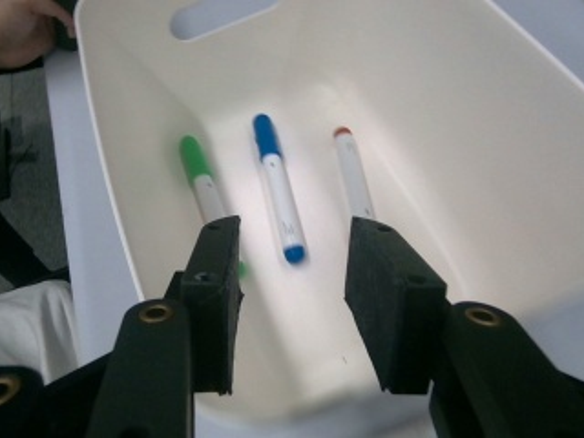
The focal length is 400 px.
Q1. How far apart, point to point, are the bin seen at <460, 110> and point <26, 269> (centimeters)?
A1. Roughly 58.4 cm.

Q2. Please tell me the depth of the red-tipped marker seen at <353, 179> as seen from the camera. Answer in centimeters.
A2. About 30.8 cm from the camera.

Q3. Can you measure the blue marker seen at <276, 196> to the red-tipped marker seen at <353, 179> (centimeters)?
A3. Somewhere around 6.1 cm.

